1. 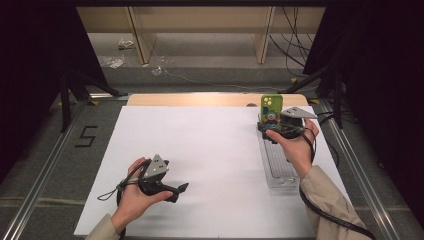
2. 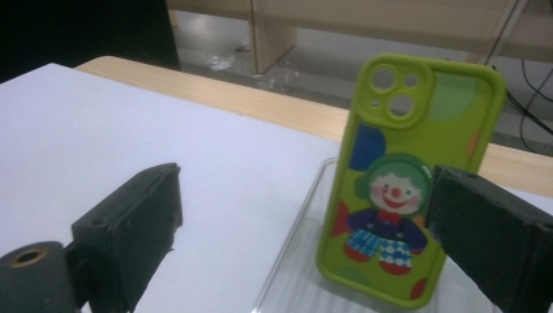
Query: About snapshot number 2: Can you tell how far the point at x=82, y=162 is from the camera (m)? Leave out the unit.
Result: 0.311
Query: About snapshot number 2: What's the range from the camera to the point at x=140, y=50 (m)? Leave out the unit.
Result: 1.381
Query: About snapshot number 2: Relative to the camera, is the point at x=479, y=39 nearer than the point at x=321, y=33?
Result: yes
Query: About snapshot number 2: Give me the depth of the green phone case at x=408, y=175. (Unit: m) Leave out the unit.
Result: 0.169
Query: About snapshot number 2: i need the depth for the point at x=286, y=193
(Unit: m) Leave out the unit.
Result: 0.270
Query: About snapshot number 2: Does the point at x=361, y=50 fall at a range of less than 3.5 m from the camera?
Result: yes
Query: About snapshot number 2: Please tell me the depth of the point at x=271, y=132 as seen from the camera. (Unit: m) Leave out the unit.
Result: 0.341
